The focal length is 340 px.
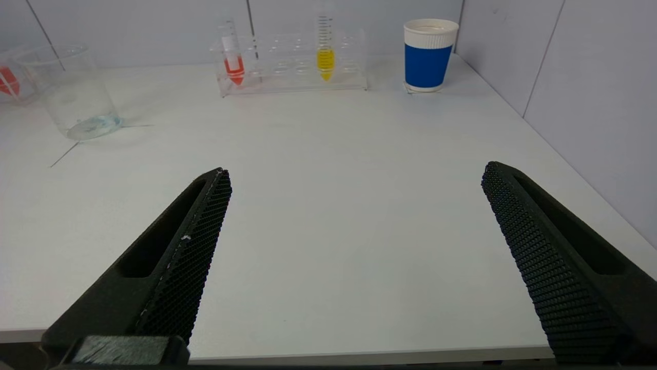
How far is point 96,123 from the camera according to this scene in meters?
0.44

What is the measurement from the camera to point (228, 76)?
0.53 metres

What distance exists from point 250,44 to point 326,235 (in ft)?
1.64

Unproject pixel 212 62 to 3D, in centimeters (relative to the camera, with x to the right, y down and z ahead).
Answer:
(-24.0, -25.5, 67.2)

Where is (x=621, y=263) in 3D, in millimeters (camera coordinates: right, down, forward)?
(67, 17, 76)

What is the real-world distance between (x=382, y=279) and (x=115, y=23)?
2.281 feet

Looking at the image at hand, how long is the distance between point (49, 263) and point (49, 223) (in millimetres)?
60

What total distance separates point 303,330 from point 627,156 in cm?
31.0

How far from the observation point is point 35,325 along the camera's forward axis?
0.781 ft

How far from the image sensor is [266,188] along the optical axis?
0.35 m

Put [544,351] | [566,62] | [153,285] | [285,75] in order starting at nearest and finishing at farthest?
[153,285] → [544,351] → [566,62] → [285,75]

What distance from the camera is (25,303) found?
25.2 cm

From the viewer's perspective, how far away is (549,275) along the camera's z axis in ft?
0.28

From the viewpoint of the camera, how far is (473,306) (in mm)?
236

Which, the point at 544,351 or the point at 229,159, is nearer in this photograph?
the point at 544,351

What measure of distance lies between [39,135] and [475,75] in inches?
26.31

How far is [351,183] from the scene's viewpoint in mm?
351

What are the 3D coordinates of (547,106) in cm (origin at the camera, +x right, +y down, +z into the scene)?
(25.7, -9.9, 39.3)

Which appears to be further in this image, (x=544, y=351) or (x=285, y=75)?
(x=285, y=75)

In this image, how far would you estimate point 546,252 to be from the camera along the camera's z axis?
0.09 meters

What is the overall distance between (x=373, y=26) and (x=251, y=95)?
0.29 m

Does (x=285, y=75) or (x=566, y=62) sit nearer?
(x=566, y=62)

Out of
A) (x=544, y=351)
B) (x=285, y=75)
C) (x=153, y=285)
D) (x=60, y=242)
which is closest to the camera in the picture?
(x=153, y=285)
